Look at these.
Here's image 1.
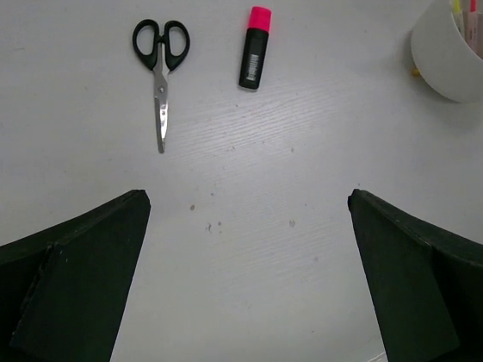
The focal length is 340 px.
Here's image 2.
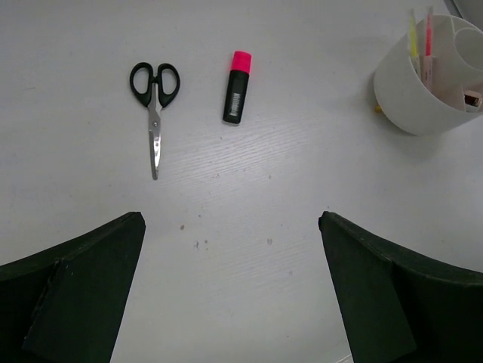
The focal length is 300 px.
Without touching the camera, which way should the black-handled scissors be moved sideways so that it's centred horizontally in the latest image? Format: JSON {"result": "right"}
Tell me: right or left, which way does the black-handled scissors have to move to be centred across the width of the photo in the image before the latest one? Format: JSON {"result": "right"}
